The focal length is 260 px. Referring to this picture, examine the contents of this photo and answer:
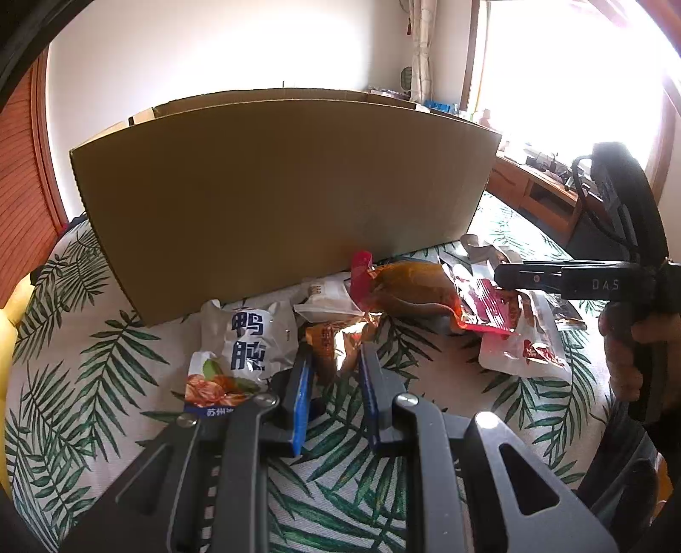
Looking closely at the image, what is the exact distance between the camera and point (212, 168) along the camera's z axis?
0.328 ft

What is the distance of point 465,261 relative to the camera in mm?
228

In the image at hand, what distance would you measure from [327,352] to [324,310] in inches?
1.04

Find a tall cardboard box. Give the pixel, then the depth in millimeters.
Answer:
(277,192), 126 millimeters

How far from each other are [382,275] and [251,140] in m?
0.106

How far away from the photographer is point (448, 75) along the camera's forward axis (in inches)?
53.67

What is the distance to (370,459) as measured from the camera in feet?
0.333

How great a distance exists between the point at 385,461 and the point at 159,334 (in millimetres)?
150

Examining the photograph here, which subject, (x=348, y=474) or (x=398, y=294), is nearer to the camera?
(x=348, y=474)

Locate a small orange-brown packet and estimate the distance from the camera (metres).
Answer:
(330, 340), 0.109 metres

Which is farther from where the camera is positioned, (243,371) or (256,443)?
(243,371)

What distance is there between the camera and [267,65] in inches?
51.57

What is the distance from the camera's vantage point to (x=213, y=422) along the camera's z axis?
0.067 metres

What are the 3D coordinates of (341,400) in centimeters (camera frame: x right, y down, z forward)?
(0.1, 6.0, 12.4)

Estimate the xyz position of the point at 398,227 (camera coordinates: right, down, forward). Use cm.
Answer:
(4.5, -4.2, 19.3)

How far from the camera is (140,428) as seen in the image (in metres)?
0.091

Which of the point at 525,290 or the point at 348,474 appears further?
the point at 525,290

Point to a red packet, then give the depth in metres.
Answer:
(490, 306), 0.149 metres

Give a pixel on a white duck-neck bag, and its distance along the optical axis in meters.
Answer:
(251, 336), 0.127 meters

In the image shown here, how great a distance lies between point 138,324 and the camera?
138 millimetres

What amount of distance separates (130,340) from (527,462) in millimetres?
206
